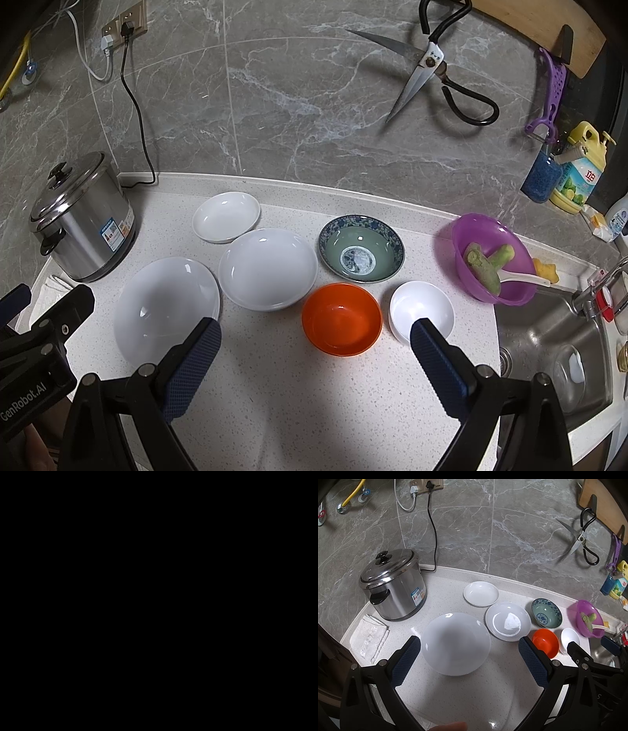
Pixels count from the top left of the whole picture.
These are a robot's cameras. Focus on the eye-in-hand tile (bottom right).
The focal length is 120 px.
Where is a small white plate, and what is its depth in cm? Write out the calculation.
Location: (481, 594)
Edges: (463, 594), (499, 594)
Size in pixels = 499 - 463 = 36 px
Real size ≈ 15.3 cm
Depth = focal length × real size / size in pixels = 120 × 15.3 / 36 = 51.0 cm
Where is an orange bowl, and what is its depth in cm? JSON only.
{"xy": [545, 642], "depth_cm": 33.6}
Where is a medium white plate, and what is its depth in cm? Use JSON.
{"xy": [508, 621], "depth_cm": 41.1}
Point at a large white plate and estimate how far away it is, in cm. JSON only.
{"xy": [455, 644], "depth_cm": 35.6}
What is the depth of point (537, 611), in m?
0.42
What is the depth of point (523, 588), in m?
0.47
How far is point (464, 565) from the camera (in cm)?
51.1
